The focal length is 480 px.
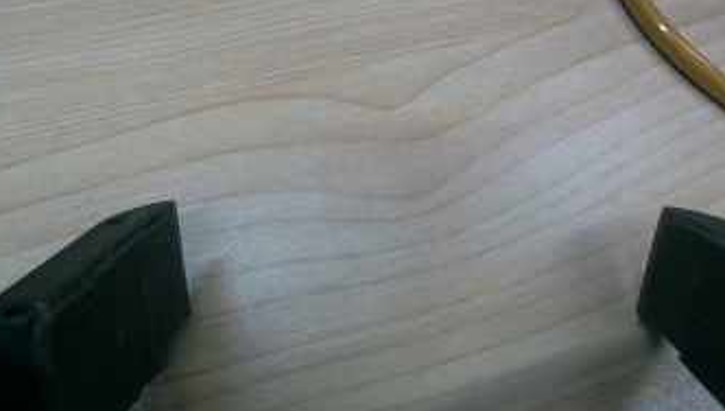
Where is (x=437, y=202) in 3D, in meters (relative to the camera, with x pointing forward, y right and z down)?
(0.109, 0.017, -0.001)

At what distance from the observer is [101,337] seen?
0.07m

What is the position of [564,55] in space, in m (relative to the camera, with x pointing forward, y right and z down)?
(0.126, 0.054, -0.040)

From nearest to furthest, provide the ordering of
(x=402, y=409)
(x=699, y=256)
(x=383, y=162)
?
1. (x=699, y=256)
2. (x=402, y=409)
3. (x=383, y=162)

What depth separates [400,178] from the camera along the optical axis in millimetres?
111

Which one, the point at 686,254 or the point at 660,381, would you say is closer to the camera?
the point at 686,254

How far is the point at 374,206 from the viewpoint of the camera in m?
0.11

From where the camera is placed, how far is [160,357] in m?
0.08

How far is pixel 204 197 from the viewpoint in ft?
0.36

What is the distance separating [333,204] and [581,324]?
0.06 m

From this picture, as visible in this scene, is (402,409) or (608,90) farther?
(608,90)

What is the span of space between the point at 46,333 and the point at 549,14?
0.14 metres

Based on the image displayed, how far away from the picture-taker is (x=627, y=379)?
0.09 m

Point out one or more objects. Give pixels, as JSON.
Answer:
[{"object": "gold ring", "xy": [717, 77]}]

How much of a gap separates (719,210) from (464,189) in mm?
59

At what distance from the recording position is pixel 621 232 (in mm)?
105

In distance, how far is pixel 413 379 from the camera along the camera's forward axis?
0.09 m
